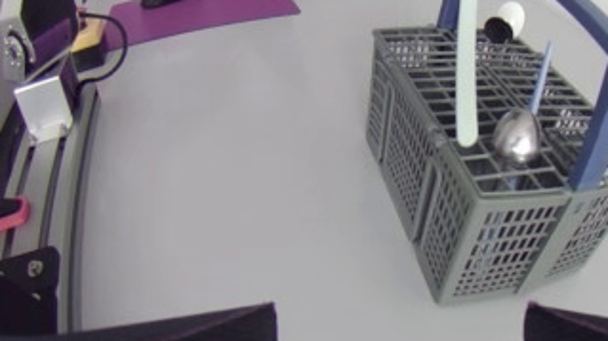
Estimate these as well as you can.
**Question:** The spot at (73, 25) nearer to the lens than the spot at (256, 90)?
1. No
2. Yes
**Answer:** 2. Yes

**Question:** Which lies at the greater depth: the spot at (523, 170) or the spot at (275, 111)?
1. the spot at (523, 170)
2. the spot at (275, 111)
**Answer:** 2. the spot at (275, 111)

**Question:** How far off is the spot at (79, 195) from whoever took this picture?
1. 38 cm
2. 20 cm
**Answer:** 1. 38 cm

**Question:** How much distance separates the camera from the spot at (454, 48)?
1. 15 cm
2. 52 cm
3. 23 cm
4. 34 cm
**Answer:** 4. 34 cm

